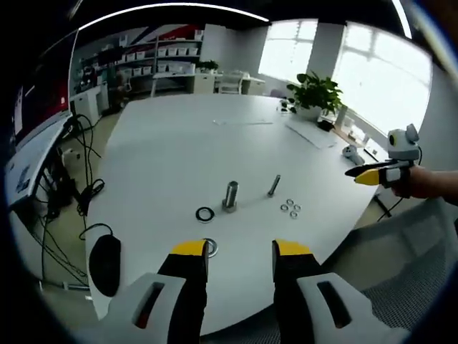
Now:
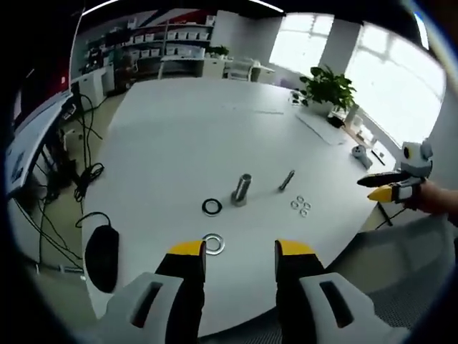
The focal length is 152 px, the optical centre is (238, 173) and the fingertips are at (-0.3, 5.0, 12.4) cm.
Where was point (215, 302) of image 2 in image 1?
[215, 303]
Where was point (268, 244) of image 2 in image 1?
[260, 246]
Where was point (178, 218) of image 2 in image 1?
[174, 226]
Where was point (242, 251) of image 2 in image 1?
[236, 254]
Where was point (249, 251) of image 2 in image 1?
[242, 253]
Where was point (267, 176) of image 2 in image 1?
[255, 183]
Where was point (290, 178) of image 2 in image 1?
[277, 182]
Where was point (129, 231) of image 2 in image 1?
[130, 240]
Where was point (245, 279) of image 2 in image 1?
[242, 280]
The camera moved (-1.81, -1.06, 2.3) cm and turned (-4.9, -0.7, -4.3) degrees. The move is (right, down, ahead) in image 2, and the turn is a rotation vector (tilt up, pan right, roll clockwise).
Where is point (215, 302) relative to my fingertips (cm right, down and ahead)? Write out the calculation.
Match in image 1: (215, 303)
Lens distortion: too large to triangulate
Depth by eye ≈ 15.8 cm
Right of the camera ≈ -3.3 cm
Down from the camera ≈ 18.6 cm
Offset = (right, down, depth) − fingertips = (-3.3, 18.6, 15.8) − (-0.3, 5.0, 12.4) = (-3.0, 13.6, 3.4) cm
Between the fingers? no
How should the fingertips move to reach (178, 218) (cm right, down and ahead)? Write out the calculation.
Match in image 1: (174, 226)
Lens distortion: too large to triangulate
Depth by eye ≈ 23.8 cm
Right of the camera ≈ -10.2 cm
Down from the camera ≈ 7.7 cm
Offset = (right, down, depth) − fingertips = (-10.2, 7.7, 23.8) − (-0.3, 5.0, 12.4) = (-9.9, 2.7, 11.4) cm
Between the fingers? no
